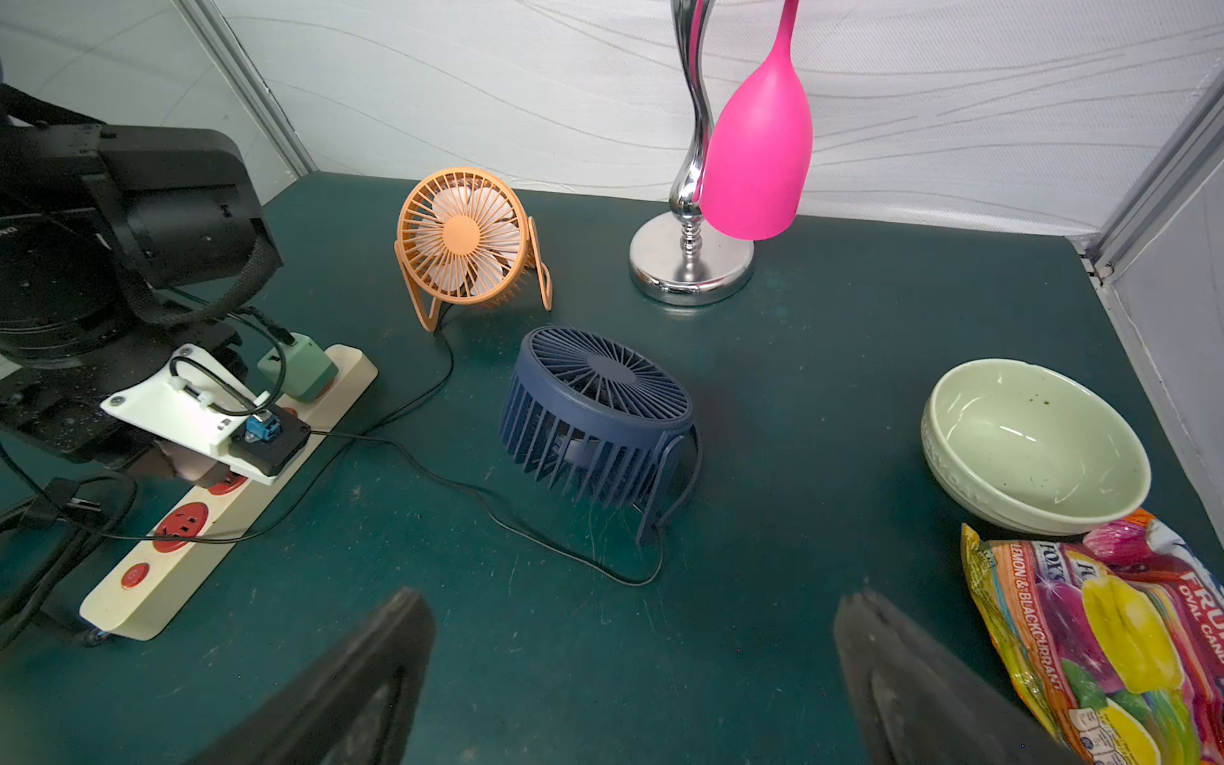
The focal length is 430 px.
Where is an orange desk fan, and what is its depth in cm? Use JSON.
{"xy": [469, 243], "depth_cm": 43.1}
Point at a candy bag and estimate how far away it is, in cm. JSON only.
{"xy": [1103, 614], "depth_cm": 22.0}
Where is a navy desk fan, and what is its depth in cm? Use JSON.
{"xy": [597, 415], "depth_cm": 24.7}
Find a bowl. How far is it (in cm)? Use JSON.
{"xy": [1030, 450], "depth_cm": 31.8}
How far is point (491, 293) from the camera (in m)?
0.430
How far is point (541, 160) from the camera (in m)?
0.636
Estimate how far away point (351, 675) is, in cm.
7.7
